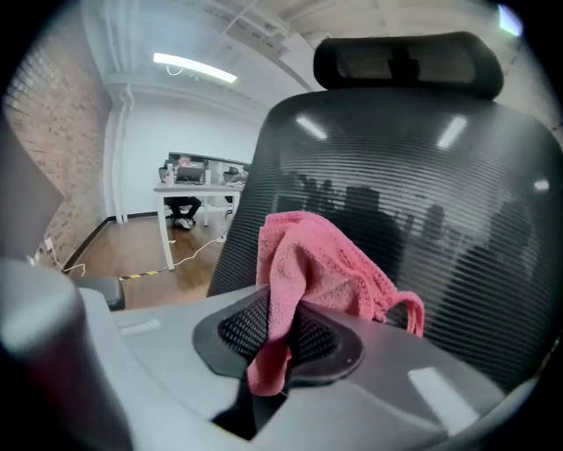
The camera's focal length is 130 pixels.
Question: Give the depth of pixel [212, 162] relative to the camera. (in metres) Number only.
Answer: 2.864

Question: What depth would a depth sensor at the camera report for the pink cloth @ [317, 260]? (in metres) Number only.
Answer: 0.089

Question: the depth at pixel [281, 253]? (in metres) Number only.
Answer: 0.091

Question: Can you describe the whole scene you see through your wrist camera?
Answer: My gripper is holding a pink cloth in front of a black mesh office chair with a headrest. In the background there is a room with a brick wall, a wooden-looking floor and a white desk where someone seems to be sitting. Long lights hang from the ceiling.

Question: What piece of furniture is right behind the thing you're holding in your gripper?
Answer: A black mesh office chair.

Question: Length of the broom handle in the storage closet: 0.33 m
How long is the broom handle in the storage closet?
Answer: 0.33 m

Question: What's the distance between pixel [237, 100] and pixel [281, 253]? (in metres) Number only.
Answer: 3.545

